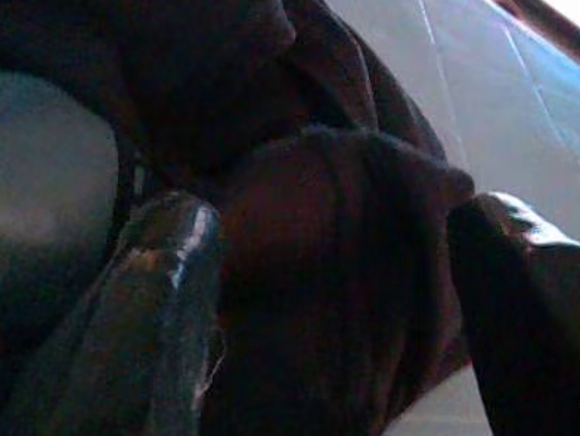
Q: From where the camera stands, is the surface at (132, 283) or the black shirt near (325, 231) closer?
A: The surface at (132, 283)
